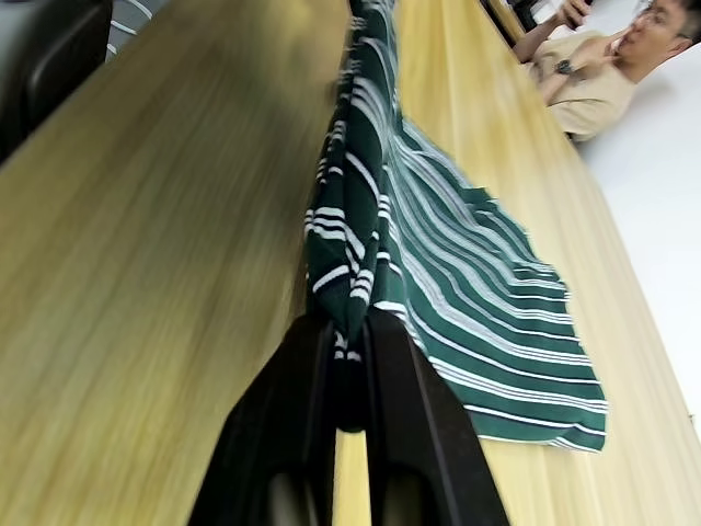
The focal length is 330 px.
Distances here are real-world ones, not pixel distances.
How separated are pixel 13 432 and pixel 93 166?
0.296ft

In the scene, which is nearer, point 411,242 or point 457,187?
point 411,242

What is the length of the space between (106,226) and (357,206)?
91mm

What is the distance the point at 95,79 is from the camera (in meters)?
0.135

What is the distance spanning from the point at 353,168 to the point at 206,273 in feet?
0.245

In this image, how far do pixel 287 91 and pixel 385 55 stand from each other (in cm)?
9.5

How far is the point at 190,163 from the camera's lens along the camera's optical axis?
0.484 feet

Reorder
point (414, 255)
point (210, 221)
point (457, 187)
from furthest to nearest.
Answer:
point (457, 187) > point (414, 255) > point (210, 221)

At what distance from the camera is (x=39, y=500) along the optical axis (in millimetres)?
83

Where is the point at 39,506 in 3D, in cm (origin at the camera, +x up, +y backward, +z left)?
(-5.8, -8.3, 8.0)

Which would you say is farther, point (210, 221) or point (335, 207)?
point (210, 221)

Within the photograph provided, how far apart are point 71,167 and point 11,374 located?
0.236 ft

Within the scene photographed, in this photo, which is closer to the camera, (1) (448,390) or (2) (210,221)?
(1) (448,390)

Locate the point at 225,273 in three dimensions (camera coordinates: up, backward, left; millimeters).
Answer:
(4, -140, 53)

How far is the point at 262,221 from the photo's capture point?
0.527ft

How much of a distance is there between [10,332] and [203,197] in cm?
8.1

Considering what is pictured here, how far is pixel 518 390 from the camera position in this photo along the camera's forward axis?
0.753ft

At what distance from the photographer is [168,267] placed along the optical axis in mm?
126

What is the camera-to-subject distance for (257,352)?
0.137m

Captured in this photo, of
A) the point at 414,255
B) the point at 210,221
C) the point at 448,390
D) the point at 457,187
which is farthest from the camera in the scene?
the point at 457,187

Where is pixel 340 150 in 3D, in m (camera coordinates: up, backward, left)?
(0.042, -0.105, 0.004)

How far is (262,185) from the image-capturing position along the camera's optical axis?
169 millimetres

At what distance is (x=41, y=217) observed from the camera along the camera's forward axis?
10.6 centimetres
